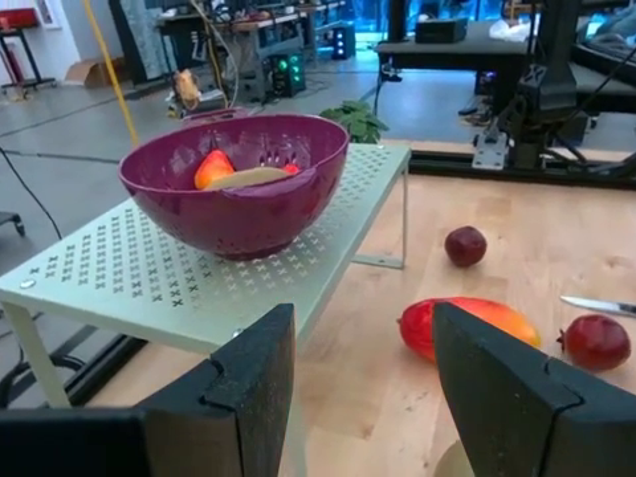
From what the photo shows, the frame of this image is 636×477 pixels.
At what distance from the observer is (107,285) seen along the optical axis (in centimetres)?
27.8

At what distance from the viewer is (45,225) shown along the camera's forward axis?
100.93 inches

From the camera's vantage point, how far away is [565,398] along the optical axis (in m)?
0.060

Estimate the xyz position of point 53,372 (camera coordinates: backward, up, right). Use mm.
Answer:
(-342, -108, -212)

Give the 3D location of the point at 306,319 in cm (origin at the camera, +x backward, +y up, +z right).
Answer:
(-23.3, -4.4, -0.6)

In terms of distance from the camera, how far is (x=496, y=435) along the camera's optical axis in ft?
0.241

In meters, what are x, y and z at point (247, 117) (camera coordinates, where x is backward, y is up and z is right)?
(-0.332, 0.094, -0.055)

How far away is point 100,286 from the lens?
0.910 feet

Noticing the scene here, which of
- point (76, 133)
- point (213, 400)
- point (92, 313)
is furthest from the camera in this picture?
point (76, 133)

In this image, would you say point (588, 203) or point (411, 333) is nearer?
point (411, 333)

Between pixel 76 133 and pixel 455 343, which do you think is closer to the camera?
pixel 455 343

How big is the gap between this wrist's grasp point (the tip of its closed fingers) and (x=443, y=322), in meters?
0.022

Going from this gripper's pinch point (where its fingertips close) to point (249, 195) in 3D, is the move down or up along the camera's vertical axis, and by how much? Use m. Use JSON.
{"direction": "up", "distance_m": 0.042}

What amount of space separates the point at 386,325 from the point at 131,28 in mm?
5746

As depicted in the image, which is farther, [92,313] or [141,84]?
[141,84]

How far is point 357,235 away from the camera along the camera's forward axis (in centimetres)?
30.9

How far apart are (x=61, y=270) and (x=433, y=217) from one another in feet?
1.569

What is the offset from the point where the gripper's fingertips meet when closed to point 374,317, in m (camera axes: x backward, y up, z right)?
(-0.341, -0.063, 0.048)

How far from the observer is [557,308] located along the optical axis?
0.437 m

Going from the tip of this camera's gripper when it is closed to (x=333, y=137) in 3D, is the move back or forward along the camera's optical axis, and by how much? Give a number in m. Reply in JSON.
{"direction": "forward", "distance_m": 0.189}

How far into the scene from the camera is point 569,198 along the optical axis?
0.638 meters

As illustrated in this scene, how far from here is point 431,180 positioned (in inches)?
28.74

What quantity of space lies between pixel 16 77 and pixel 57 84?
51.7cm

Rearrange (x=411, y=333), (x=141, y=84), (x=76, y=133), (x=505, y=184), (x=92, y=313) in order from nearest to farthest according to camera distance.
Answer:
(x=92, y=313), (x=411, y=333), (x=505, y=184), (x=76, y=133), (x=141, y=84)

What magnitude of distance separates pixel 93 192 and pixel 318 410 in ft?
9.952

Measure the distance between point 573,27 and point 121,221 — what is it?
631 millimetres

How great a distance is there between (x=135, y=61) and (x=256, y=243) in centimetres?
585.1
